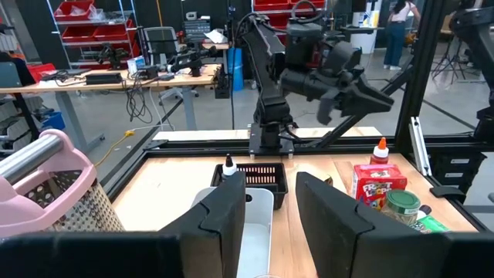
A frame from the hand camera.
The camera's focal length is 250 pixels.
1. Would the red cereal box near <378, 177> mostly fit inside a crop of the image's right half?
yes
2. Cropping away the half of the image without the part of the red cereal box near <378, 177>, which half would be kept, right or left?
right
